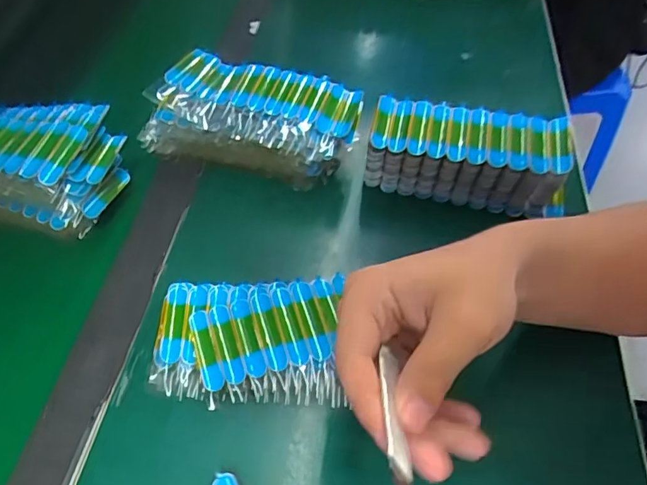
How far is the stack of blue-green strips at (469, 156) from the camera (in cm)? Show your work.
Endpoints: (367, 147), (572, 170)
True size ~ 17.8 cm
Size in the image = sqrt((572 - 367)**2 + (170 - 147)**2) = 206 px
Focal length ~ 510 px
Distance = focal length * true size / size in the image = 510 * 17.8 / 206 = 44.1 cm
